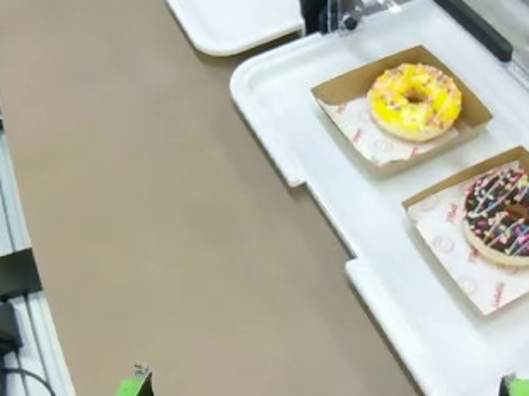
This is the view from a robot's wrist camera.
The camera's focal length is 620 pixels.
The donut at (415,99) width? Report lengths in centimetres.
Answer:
9.2cm
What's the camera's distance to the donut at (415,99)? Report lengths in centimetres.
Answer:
62.2cm
